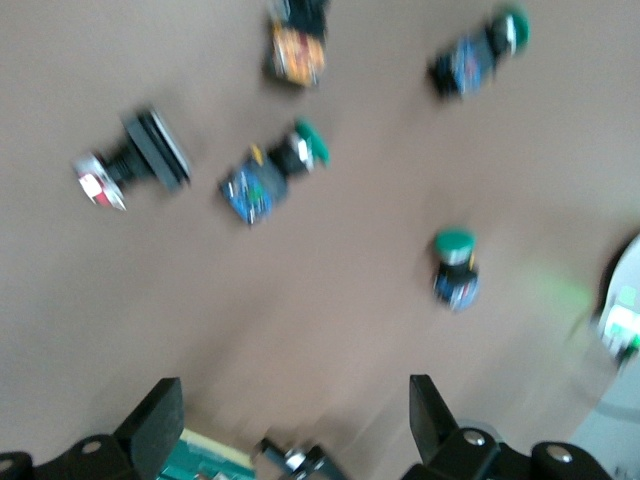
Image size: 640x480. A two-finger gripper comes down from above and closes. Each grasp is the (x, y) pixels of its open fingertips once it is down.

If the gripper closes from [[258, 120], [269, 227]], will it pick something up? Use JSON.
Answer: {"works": true}

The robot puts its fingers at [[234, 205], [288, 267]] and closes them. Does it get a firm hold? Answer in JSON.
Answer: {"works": false, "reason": "finger_hits_object"}

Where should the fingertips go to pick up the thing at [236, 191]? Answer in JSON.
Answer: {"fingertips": [[240, 135], [291, 195]]}

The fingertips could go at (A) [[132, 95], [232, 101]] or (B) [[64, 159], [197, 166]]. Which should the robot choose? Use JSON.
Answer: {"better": "B", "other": "slips"}

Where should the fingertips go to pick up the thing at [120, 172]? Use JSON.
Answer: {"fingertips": [[108, 102], [163, 205]]}

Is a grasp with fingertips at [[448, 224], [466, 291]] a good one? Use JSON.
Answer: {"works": true}

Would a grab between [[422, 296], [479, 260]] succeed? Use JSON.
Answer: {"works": true}

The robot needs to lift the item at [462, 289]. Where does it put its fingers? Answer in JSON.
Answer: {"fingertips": [[423, 274], [479, 255]]}

